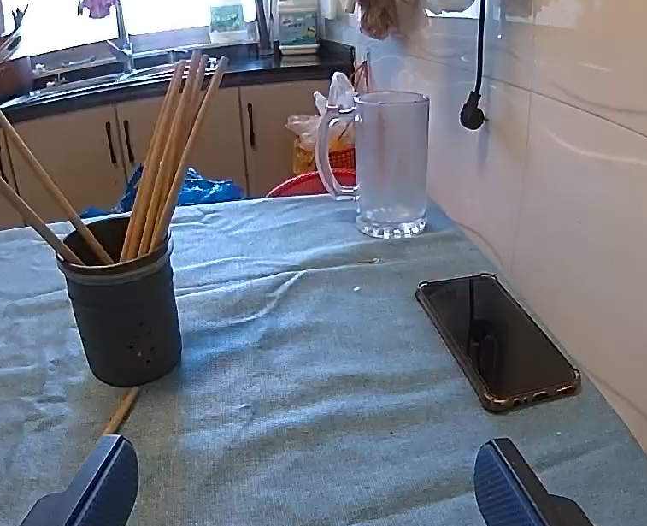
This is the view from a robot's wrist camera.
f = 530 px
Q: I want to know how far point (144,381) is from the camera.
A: 35 centimeters
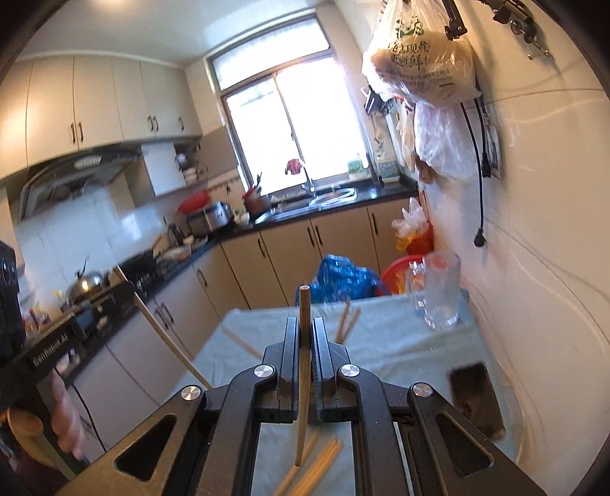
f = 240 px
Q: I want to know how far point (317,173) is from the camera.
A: 192 centimeters
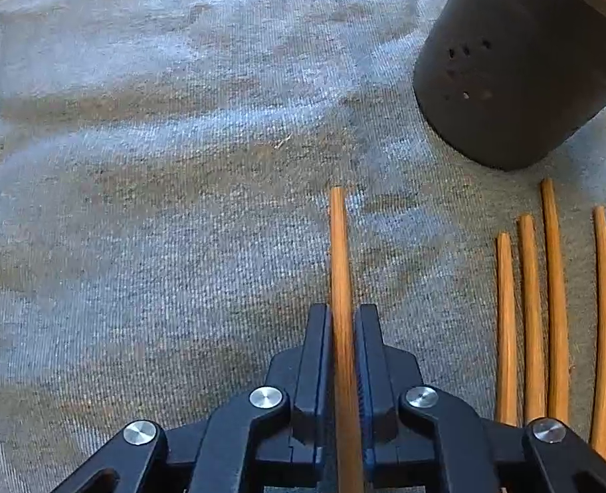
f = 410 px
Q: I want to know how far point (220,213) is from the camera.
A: 14 centimeters
